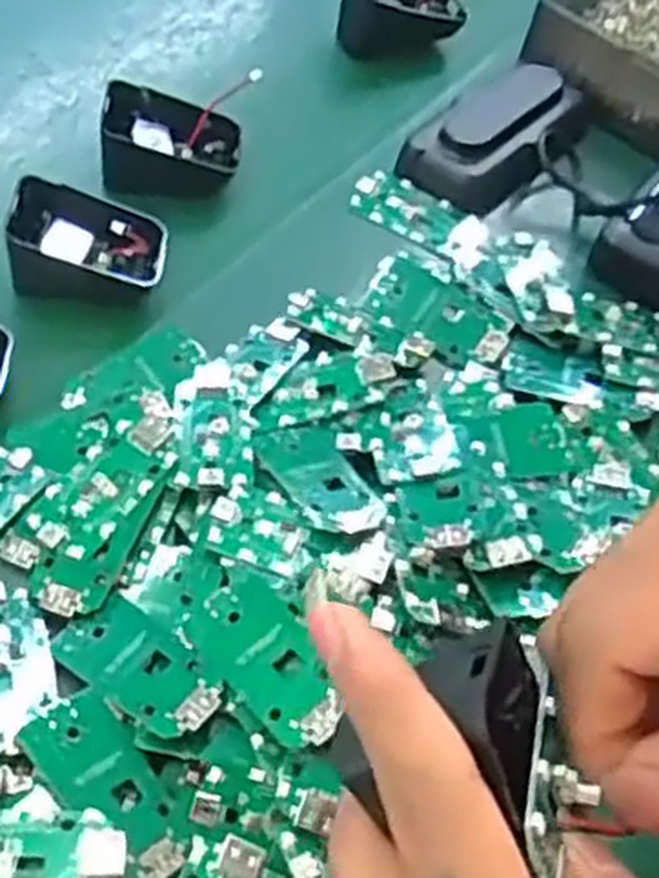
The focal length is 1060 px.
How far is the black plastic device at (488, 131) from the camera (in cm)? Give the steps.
Edges: (421, 191), (561, 75)
Real size ≈ 9.0 cm
Size in pixels = √((561 - 421)² + (191 - 75)²) = 182 px
Depth = focal length × real size / size in pixels = 1060 × 9.0 / 182 = 52.4 cm
